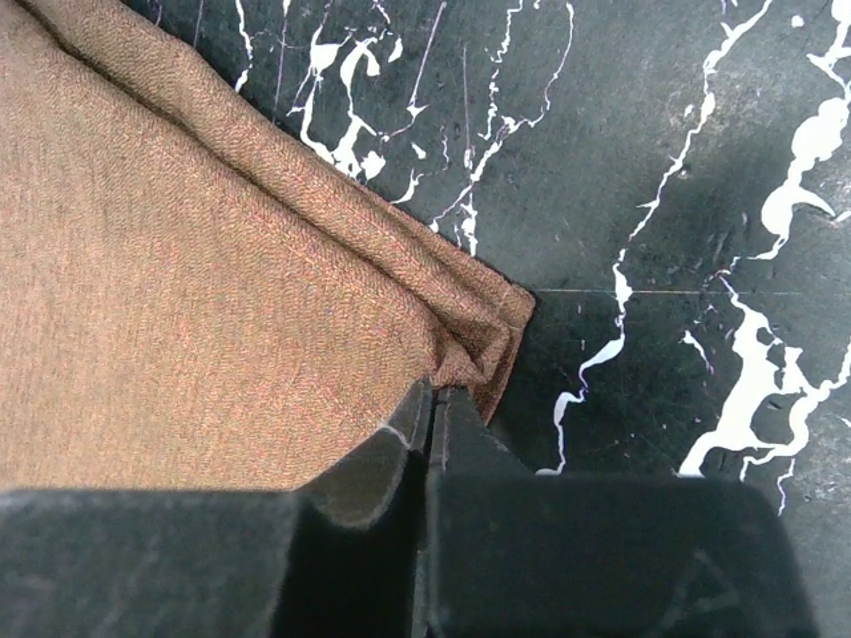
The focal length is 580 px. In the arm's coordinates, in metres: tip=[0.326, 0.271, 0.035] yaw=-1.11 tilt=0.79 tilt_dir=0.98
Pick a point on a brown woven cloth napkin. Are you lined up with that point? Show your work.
Brown woven cloth napkin: pixel (213, 306)
Going straight down, the gripper lands at: (465, 375)
Offset right in the picture ~ -0.089 m
Offset up in the picture ~ 0.014 m
Picture right, in the arm's axes = (cos(yaw), sin(yaw)) = (cos(-1.11), sin(-1.11)) = (0.445, -0.896)
Picture up, in the arm's axes = (-sin(yaw), cos(yaw)) = (0.896, 0.445)
Move = offset right * picture right + offset up * picture up = -0.089 * (0.445, -0.896) + 0.014 * (0.896, 0.445) = (-0.027, 0.086) m
Target = tip + move = (0.326, 0.271) + (-0.027, 0.086) = (0.299, 0.357) m
Length of the move = sqrt((-0.027)**2 + 0.086**2) = 0.090 m
Lined up (within 0.02 m)? 0.090 >= 0.02, so no
